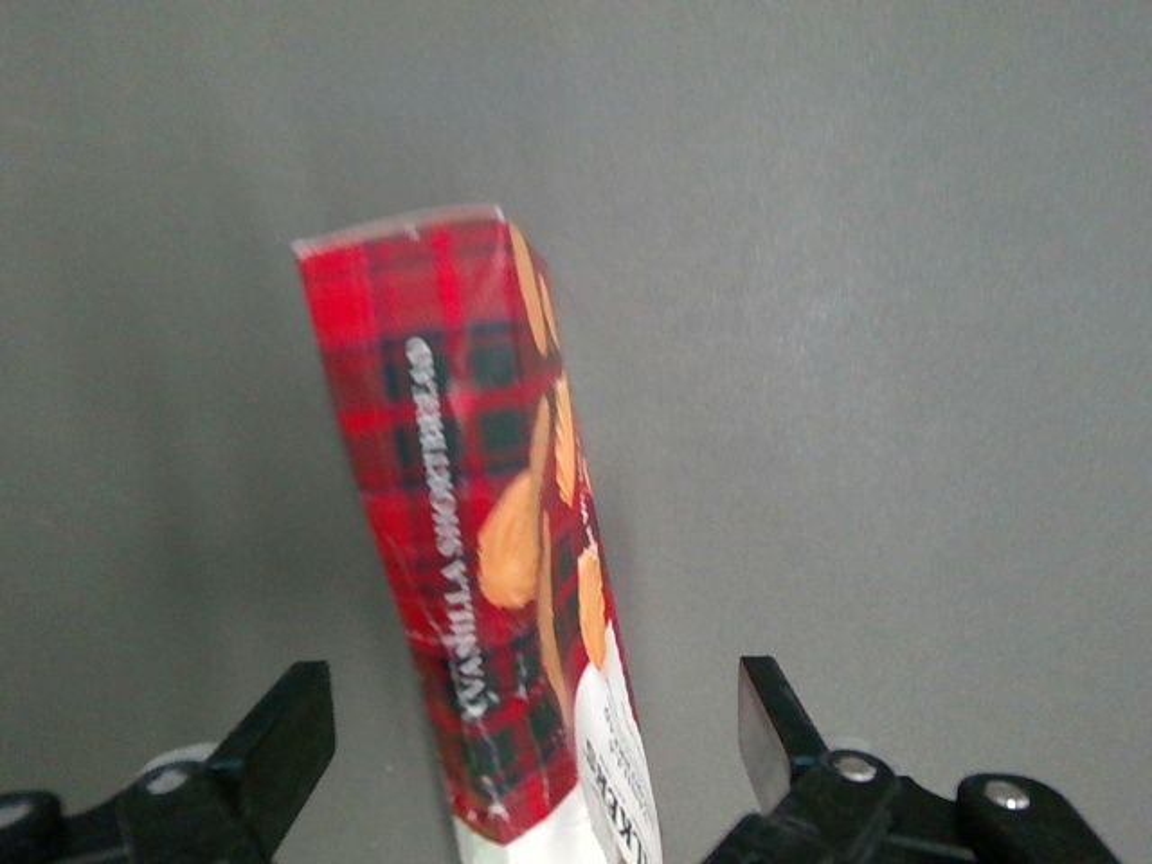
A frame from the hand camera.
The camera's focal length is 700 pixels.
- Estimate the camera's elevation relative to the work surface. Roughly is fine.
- 24 cm
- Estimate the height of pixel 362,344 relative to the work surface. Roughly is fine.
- 11 cm
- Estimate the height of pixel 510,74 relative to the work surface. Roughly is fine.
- 0 cm
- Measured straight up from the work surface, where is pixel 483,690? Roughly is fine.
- 11 cm
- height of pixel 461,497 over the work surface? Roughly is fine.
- 11 cm
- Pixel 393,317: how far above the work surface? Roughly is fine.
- 11 cm
